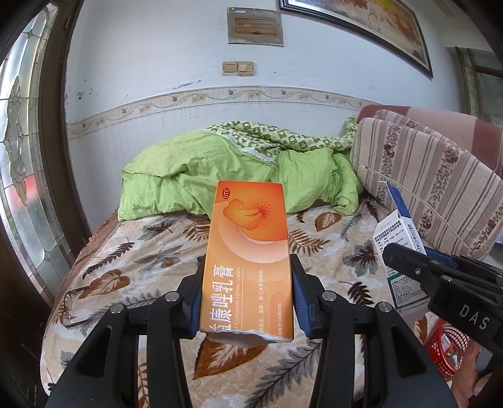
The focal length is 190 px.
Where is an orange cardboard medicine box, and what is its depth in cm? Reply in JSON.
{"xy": [247, 309], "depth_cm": 8.2}
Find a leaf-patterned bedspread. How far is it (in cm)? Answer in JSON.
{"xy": [144, 260], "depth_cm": 50.8}
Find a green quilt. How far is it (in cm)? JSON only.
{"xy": [175, 174], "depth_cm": 67.8}
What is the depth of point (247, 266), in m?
0.097
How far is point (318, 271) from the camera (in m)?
0.466
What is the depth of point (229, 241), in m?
0.105
